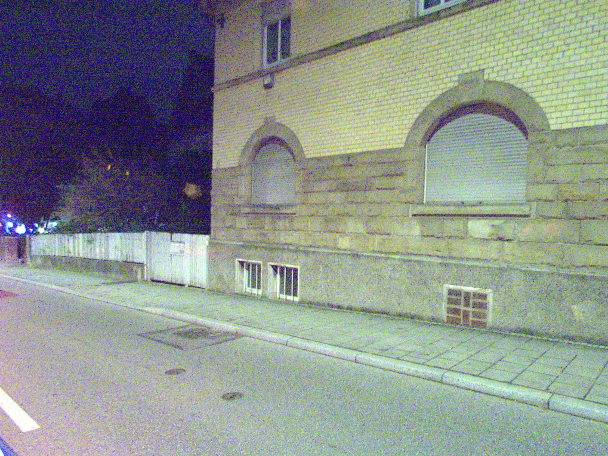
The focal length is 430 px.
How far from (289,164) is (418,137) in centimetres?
339

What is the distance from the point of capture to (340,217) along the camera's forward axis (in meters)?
8.06

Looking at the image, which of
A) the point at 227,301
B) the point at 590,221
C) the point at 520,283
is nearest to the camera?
the point at 590,221

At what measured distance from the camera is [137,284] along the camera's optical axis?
1346cm

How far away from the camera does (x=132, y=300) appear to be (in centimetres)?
1028

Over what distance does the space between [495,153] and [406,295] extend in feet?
8.41

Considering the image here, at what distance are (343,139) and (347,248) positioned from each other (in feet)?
6.56

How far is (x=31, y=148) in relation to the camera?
2878cm

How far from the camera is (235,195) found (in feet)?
34.2

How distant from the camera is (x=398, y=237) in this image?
7.14m

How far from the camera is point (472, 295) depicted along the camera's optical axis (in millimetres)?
6185

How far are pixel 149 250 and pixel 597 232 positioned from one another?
12.0m

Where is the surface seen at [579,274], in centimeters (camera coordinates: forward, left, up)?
(520, -349, -57)

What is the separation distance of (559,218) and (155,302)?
809 cm

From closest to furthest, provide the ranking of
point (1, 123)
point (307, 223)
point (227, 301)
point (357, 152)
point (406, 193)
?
point (406, 193) → point (357, 152) → point (307, 223) → point (227, 301) → point (1, 123)

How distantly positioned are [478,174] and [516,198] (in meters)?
0.69

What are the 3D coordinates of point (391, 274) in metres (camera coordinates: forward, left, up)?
(7.18, -1.48, -0.76)

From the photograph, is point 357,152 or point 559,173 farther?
point 357,152

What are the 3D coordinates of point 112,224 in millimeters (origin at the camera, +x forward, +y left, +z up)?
(16464, 7032, 135)

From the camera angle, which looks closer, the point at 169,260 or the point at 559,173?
the point at 559,173

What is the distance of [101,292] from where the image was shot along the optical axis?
11.9 meters

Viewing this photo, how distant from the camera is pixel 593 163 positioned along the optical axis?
16.7 ft

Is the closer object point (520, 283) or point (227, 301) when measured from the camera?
point (520, 283)
